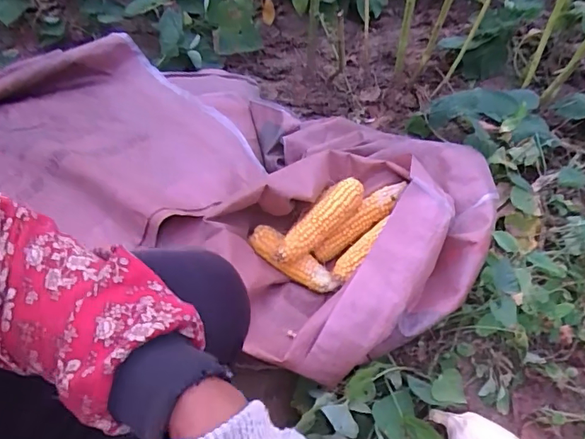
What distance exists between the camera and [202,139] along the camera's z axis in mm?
942

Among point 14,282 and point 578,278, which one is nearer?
point 14,282

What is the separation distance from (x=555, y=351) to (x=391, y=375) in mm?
283

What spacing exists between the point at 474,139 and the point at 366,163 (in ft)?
0.920

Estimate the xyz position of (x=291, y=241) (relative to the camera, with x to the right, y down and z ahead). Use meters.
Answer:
(-0.001, 0.034, 0.733)

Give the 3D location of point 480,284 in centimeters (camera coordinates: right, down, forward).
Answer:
(29.5, 10.3, 74.9)

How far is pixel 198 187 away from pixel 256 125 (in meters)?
0.240

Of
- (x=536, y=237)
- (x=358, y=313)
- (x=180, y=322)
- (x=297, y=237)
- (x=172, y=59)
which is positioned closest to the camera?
(x=180, y=322)

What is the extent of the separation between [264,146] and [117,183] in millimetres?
305

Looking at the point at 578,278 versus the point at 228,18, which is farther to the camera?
the point at 228,18

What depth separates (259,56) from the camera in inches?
52.22

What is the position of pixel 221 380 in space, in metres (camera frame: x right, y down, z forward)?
(-0.044, 0.101, 0.308)

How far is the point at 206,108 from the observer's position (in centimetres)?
101.3

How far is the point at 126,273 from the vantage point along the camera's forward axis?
0.337 meters

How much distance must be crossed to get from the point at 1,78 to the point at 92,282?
1003 mm

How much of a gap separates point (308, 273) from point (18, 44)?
107.2 centimetres

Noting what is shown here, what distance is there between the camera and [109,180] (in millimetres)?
798

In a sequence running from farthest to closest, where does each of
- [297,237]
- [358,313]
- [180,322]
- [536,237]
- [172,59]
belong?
[172,59] > [536,237] > [297,237] > [358,313] > [180,322]

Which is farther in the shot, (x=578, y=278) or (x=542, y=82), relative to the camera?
(x=542, y=82)

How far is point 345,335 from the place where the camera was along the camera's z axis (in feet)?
2.062

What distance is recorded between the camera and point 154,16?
4.221 feet

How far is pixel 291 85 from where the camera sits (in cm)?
127.0

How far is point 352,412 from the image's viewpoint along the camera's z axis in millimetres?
622
